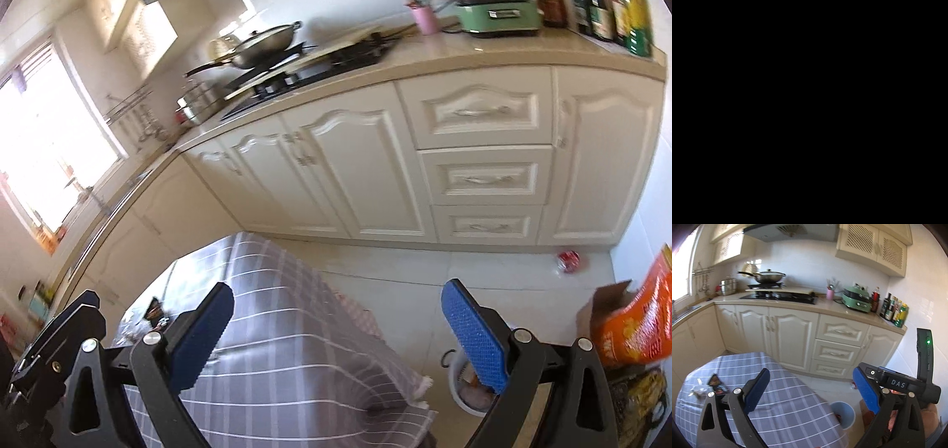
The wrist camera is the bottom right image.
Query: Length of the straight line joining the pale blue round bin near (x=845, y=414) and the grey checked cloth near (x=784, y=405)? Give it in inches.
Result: 28.1 inches
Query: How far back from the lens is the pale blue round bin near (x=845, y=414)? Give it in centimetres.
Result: 67.1 centimetres
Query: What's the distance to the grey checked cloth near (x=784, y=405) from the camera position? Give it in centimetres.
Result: 23.3 centimetres
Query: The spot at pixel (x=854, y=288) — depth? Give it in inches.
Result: 30.7 inches
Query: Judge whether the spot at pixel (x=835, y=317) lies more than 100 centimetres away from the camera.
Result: No
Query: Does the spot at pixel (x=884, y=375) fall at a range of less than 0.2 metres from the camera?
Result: Yes
